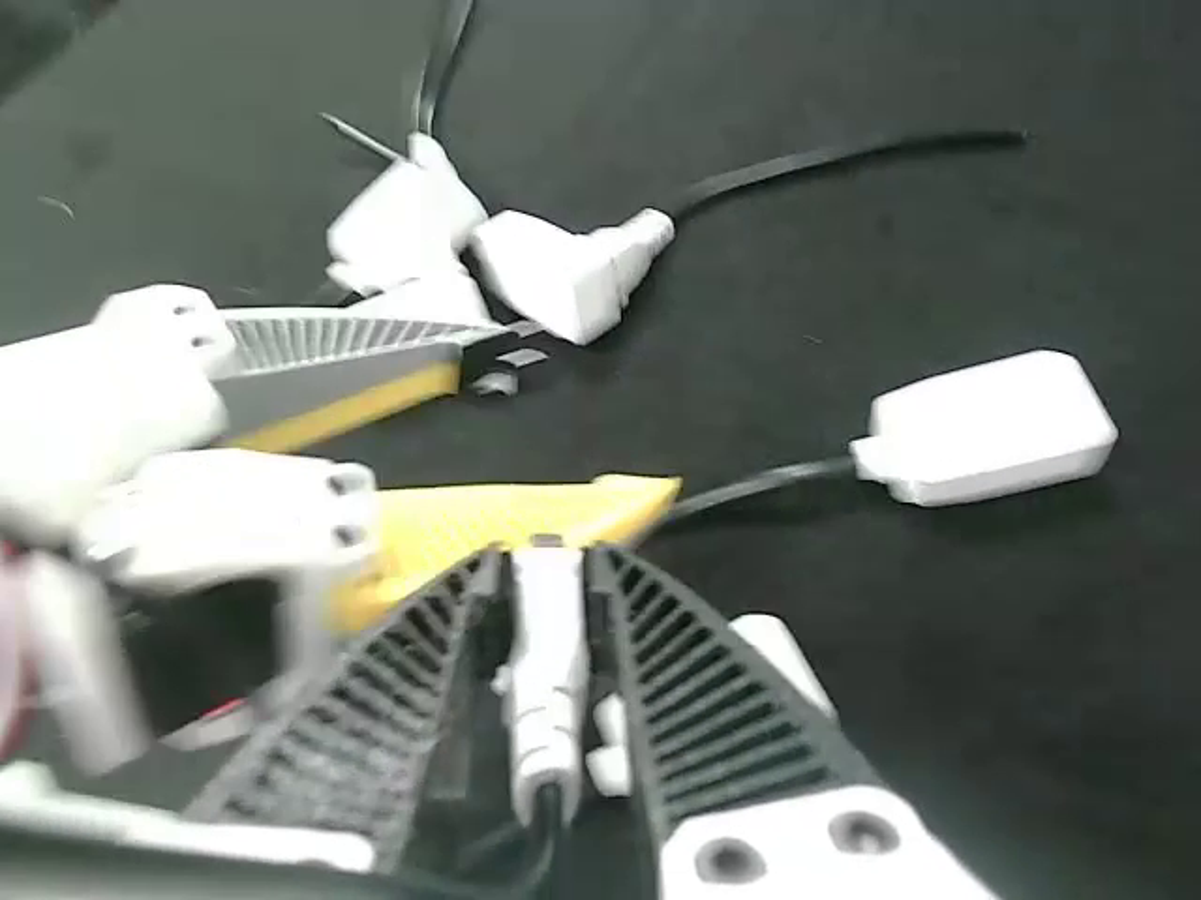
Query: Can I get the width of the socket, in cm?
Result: 3.4 centimetres
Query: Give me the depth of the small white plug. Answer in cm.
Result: 11.3 centimetres
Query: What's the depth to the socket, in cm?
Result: 21.9 centimetres
